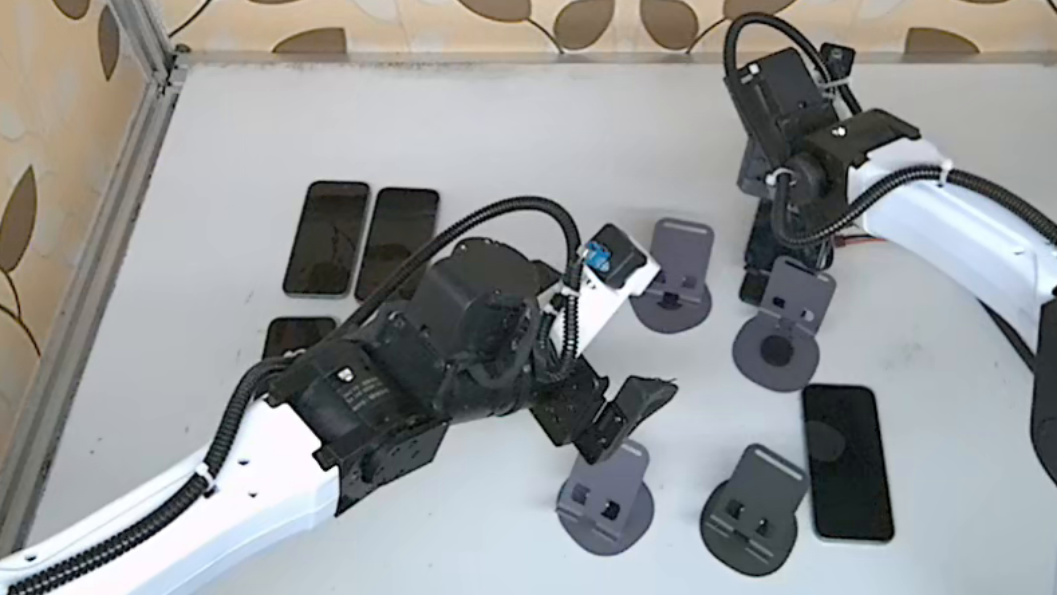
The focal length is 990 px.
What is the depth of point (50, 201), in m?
1.03
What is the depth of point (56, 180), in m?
1.03
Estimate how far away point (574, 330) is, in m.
0.62
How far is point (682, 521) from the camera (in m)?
0.87
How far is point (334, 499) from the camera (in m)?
0.53
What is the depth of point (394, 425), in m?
0.54
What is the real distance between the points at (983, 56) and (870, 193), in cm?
73.0
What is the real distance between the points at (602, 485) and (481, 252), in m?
0.33
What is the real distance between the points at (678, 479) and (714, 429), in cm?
6.1
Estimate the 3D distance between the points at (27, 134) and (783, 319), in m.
0.78
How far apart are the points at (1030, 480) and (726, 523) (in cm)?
30.7
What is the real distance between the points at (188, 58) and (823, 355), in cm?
86.1
